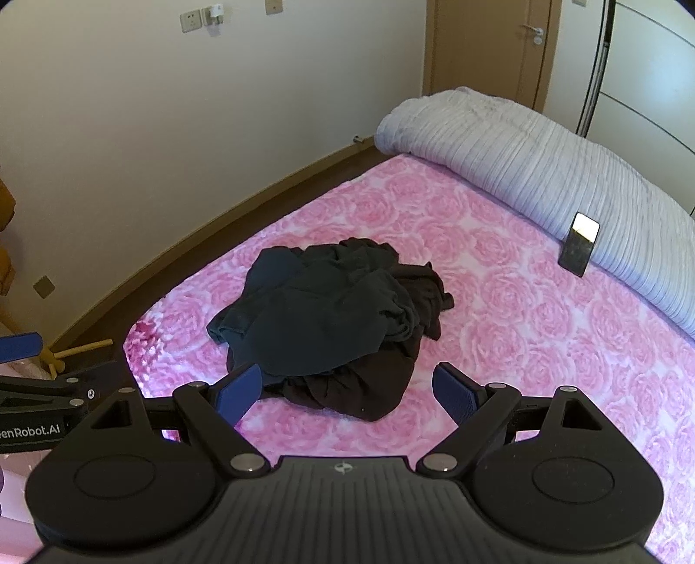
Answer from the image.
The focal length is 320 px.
**Can you see whether the spot at pixel 215,304 or the spot at pixel 157,77 is farther from the camera?**
the spot at pixel 157,77

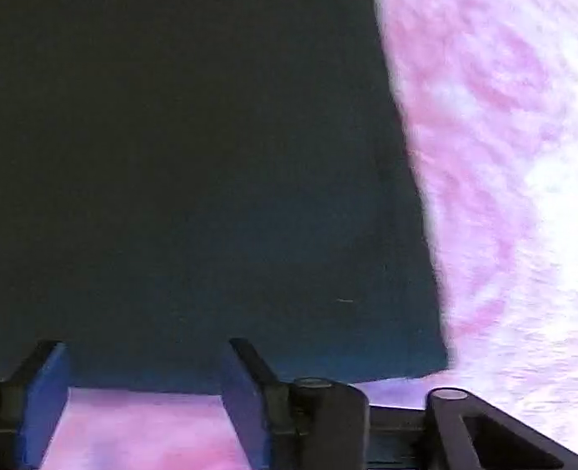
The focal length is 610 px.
**Can you see whether the spot at pixel 372,220 or the spot at pixel 544,102 is farther from the camera?**
the spot at pixel 544,102

